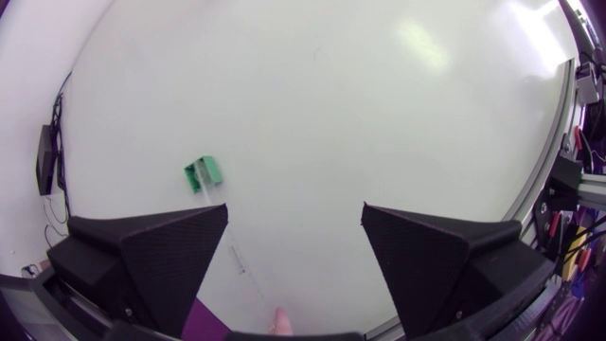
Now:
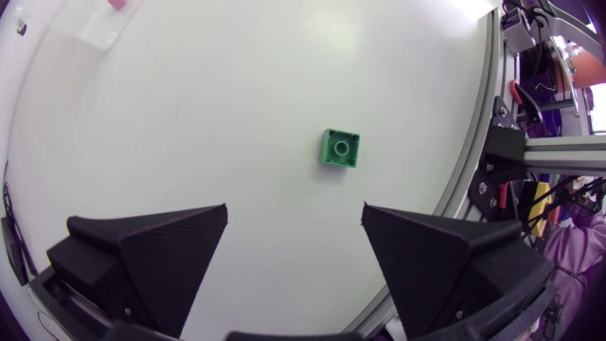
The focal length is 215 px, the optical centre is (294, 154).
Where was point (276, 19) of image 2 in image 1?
[413, 7]
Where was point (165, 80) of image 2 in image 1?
[305, 24]
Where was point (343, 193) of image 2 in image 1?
[445, 173]
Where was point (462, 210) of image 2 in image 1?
[525, 222]
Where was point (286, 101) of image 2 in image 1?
[417, 76]
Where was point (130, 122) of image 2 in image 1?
[256, 50]
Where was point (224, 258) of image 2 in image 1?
[319, 207]
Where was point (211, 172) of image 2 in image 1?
[337, 117]
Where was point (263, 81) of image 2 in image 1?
[400, 53]
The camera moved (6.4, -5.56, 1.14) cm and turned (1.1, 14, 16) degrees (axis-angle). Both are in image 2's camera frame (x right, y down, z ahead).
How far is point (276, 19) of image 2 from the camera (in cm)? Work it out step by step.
In image 1: (413, 7)
Lens distortion: too large to triangulate
Depth by eye ≈ 21.0 cm
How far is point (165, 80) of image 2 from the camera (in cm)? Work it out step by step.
In image 1: (305, 24)
Lens distortion: too large to triangulate
Depth by eye ≈ 20.0 cm
